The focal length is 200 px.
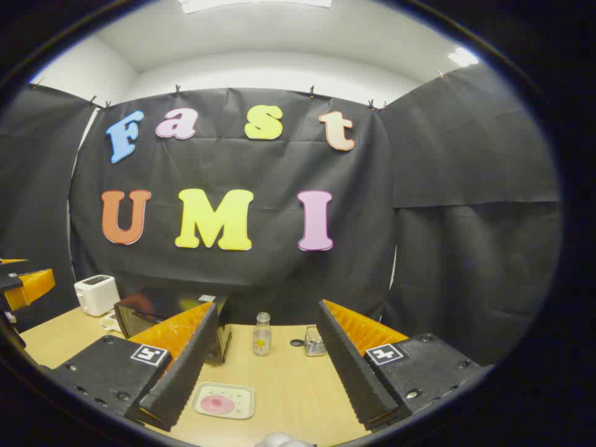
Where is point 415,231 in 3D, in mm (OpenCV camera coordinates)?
(575, 36, 836)

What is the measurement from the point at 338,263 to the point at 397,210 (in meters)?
0.460

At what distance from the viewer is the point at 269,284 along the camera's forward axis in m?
0.831

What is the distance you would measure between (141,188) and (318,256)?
2.975 feet

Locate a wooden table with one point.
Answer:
(287, 385)

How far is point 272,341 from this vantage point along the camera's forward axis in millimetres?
623

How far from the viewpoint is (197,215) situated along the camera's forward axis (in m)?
0.800

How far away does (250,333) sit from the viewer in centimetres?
66.3

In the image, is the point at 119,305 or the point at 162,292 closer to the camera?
the point at 119,305

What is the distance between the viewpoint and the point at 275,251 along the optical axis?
33.64 inches

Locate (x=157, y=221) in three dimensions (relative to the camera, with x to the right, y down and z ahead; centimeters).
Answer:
(-61.9, -1.6, 71.7)

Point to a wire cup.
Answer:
(313, 341)

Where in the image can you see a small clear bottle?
[262, 333]

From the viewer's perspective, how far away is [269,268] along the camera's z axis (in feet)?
2.754

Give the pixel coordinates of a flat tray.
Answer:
[223, 401]

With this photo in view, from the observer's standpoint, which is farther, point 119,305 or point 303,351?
point 303,351

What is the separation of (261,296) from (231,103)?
1.197 meters

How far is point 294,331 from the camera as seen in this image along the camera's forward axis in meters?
0.712

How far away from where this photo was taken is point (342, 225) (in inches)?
36.75

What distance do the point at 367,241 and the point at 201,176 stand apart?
0.883 meters

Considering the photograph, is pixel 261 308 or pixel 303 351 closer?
pixel 303 351
